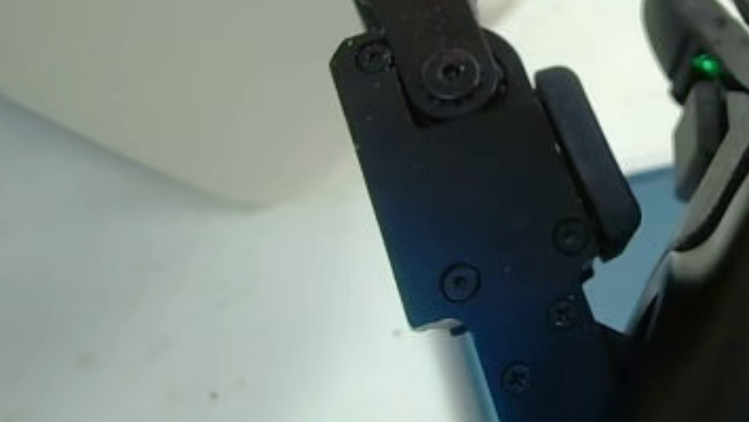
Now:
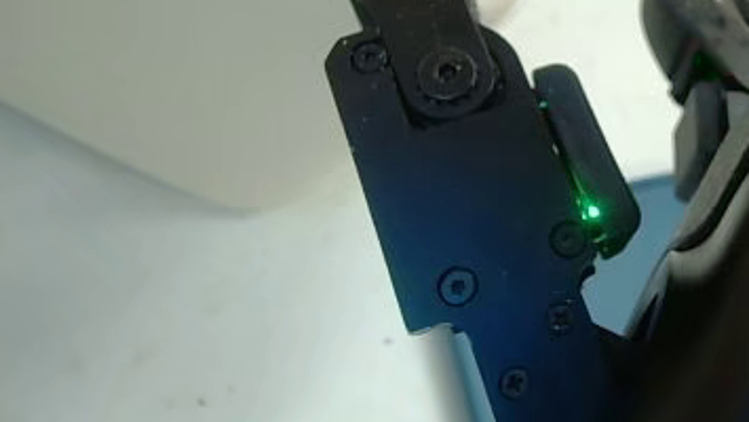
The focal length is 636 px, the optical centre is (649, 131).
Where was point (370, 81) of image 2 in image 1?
[374, 80]
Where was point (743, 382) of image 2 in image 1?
on the gripper
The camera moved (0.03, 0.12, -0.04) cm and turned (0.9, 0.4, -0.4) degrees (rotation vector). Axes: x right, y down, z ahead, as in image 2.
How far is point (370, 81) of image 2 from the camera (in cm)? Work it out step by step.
Match in image 1: (374, 80)
Lens distortion: small
With the camera's turn undone = (374, 80) rotated by (-0.9, -0.4, 0.4) degrees = (369, 88)
Disparity in y = 88 - 81 = 7 px, too small to triangulate
Depth by eye ≈ 7.6 cm
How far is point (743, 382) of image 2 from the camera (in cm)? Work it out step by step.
Match in image 1: it moves with the camera, so can't triangulate
Depth by eye ≈ 5.5 cm
